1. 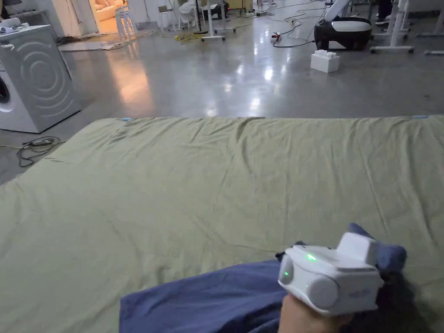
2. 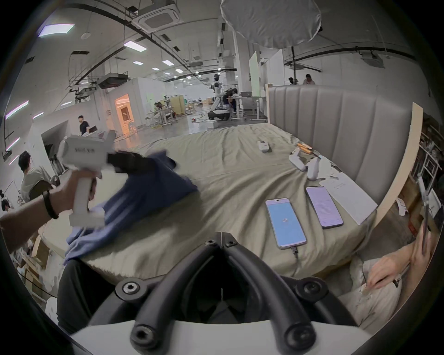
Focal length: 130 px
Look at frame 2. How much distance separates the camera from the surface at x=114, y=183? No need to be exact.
56 cm
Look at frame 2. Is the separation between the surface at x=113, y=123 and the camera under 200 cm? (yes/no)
No
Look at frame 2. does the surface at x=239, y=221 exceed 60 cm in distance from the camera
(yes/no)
No
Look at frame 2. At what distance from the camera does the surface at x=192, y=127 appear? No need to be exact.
380 cm
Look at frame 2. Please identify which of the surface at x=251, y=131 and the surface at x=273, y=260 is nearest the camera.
The surface at x=273, y=260
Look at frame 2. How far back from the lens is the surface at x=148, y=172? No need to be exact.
30 cm
